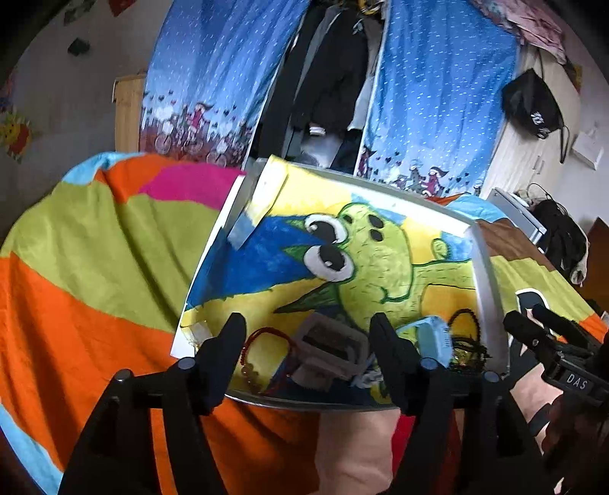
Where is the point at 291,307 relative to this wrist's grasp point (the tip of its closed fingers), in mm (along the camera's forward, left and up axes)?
(84, 13, -13)

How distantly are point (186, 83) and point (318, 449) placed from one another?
3.825ft

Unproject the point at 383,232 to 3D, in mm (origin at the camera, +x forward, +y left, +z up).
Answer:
(289, -100, 31)

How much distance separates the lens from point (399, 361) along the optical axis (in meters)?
0.075

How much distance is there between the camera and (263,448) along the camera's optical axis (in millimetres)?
142

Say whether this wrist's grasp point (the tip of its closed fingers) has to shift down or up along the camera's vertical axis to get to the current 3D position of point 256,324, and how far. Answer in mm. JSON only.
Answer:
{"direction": "down", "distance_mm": 26}

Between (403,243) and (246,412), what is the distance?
0.264 meters

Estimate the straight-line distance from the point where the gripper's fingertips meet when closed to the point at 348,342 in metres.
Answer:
0.069

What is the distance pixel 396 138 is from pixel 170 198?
2.861 feet

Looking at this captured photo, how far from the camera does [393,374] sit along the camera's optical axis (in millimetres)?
75

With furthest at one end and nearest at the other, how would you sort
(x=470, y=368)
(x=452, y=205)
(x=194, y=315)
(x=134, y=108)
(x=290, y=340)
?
(x=134, y=108) → (x=452, y=205) → (x=470, y=368) → (x=290, y=340) → (x=194, y=315)

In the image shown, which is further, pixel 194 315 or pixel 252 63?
pixel 252 63

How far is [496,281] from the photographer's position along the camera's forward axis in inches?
9.88

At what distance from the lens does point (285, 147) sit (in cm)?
93.4

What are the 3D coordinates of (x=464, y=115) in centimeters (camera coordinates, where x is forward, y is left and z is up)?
(69.2, -68.1, 60.4)

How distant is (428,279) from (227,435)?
277 millimetres

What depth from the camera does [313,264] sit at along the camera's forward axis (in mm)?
244

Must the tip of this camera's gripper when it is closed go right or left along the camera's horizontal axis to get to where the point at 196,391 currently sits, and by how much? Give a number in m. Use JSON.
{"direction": "left", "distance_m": 0.037}

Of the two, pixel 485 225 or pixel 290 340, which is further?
pixel 485 225

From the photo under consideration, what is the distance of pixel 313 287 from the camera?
0.230 m

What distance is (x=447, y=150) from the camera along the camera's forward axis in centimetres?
79.8

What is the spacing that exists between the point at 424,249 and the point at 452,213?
0.091 m

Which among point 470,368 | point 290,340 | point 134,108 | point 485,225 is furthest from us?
point 134,108

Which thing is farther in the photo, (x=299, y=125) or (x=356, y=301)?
(x=299, y=125)

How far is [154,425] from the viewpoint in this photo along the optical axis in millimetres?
119

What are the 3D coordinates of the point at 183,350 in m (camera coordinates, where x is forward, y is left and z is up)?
(0.169, 0.105, -0.081)

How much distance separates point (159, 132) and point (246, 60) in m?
0.505
